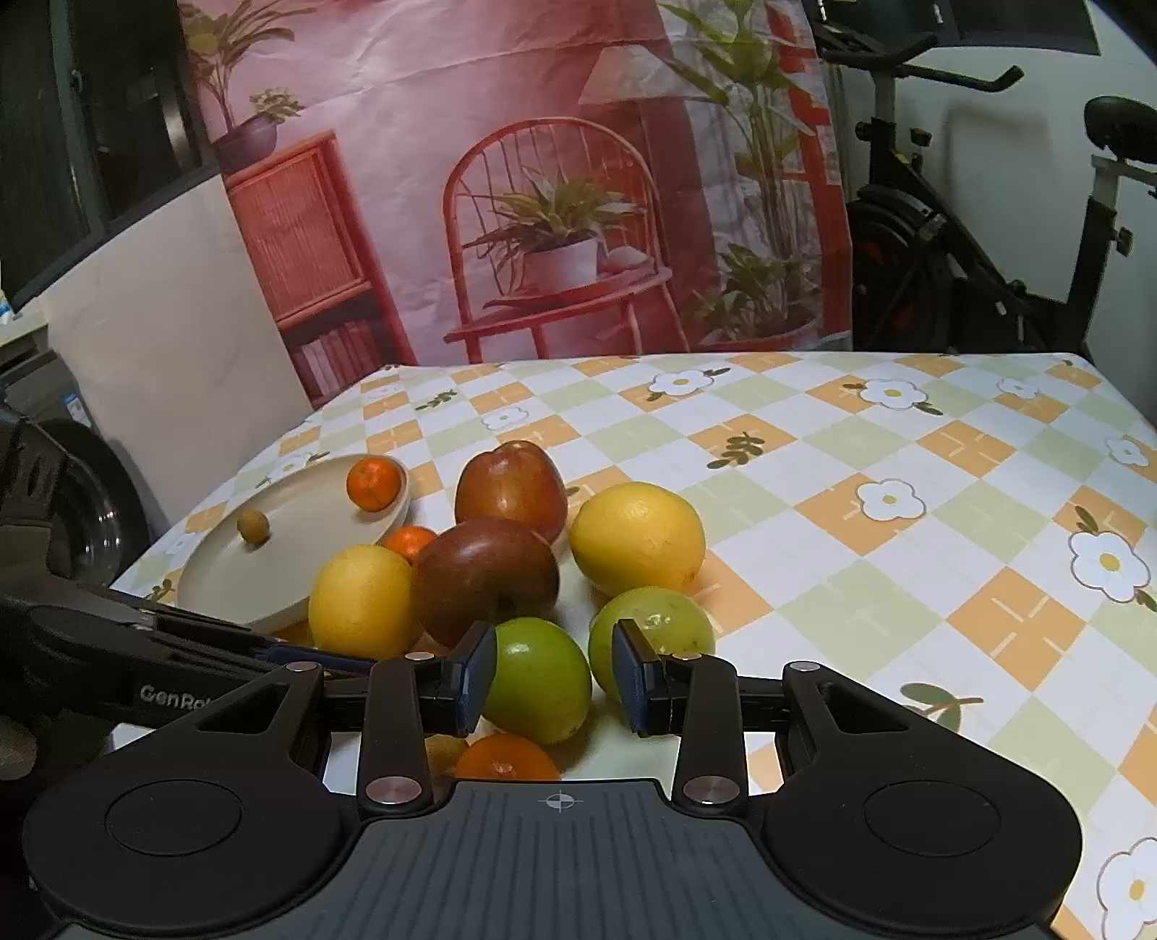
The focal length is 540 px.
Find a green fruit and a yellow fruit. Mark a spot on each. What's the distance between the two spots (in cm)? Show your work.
Green fruit: at (540, 690), depth ≈ 17.5 cm
Yellow fruit: at (636, 533), depth ≈ 22.2 cm
Gap in the image plane ≈ 6.4 cm
Depth gap = 22.2 - 17.5 = 4.7 cm
Total distance = √(gap in the image plane² + depth gap²) = √(6.4² + 4.7²) = 7.9 cm
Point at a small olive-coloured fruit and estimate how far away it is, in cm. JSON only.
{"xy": [251, 523], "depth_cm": 37.6}
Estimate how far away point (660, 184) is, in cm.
89.2
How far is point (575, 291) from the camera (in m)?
0.959
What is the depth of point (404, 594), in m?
0.237
